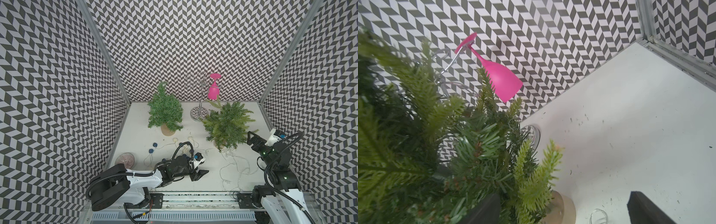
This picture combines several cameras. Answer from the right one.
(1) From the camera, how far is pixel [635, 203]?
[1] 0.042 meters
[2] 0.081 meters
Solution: 2
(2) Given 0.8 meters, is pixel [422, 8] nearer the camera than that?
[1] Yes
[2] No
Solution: 1
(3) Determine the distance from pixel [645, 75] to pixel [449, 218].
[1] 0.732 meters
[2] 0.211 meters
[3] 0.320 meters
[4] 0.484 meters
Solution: 4
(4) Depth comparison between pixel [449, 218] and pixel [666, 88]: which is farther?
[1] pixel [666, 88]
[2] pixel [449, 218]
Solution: 1
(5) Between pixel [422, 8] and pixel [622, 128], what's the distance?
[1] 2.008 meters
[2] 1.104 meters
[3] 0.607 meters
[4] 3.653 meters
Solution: 3
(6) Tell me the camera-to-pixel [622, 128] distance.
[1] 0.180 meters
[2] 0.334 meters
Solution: 2
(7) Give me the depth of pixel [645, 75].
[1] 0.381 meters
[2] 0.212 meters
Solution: 1
